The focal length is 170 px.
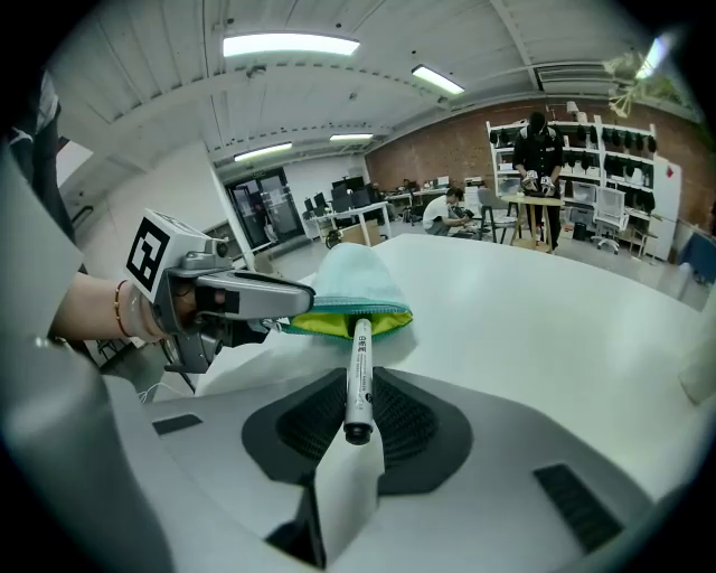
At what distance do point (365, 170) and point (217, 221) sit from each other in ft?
16.553

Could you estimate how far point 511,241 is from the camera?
4.503 ft

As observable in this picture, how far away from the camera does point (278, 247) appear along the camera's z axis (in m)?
4.948

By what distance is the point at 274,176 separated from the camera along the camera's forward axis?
14.208 ft

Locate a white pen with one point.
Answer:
(357,375)

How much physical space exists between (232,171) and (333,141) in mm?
2877

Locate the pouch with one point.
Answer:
[345,322]

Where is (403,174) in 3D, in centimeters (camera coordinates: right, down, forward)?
(137.6, -348.1, 461.0)

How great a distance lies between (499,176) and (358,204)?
9.396ft

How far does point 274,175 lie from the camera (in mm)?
4315

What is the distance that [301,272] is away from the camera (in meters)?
2.997

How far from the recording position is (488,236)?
2288 millimetres

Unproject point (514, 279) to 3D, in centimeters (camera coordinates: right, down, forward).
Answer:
(23.3, -1.0, 20.2)

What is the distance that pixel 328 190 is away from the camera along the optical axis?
16.582 feet

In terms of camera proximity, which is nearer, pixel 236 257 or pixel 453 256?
pixel 453 256

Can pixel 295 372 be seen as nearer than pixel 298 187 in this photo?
Yes

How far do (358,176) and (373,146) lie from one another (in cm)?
119.3

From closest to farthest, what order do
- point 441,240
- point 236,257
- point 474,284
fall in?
point 474,284, point 441,240, point 236,257

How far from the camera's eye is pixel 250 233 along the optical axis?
448.1 centimetres
